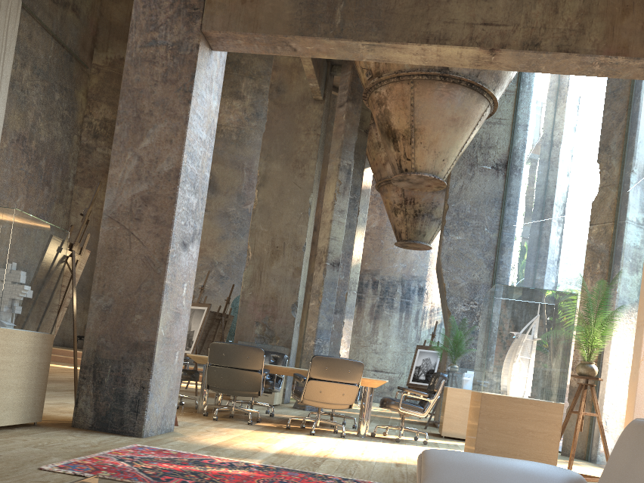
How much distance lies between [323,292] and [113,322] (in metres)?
6.23

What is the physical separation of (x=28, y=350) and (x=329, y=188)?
751 centimetres

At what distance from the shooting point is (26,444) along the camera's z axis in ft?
13.4

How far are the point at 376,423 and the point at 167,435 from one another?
5.26 meters

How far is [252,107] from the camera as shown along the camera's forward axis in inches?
805

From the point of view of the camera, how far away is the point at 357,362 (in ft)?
23.6

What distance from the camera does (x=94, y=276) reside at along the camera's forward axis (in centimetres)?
540

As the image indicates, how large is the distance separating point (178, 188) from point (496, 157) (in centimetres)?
762

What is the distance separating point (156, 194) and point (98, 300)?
98cm

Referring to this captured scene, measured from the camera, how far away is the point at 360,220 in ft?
53.6

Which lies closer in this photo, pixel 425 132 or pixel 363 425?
pixel 363 425

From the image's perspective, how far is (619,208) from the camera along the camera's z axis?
21181mm

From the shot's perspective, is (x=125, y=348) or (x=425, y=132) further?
(x=425, y=132)

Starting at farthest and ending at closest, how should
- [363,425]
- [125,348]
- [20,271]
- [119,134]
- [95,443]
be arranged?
[20,271] > [363,425] > [119,134] > [125,348] > [95,443]

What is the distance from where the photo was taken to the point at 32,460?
3.61 m

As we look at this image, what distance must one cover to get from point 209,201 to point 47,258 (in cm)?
3859

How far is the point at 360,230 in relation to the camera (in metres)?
16.3

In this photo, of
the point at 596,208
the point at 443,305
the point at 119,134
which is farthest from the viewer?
the point at 443,305

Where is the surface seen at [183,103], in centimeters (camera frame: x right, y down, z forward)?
(-112, -110, 560)

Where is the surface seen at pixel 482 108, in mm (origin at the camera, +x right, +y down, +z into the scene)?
(2278, -1856, 9885)

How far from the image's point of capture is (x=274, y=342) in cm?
1213

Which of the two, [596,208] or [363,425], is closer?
[363,425]

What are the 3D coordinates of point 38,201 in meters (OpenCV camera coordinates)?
(-7.87, -1.09, 18.69)
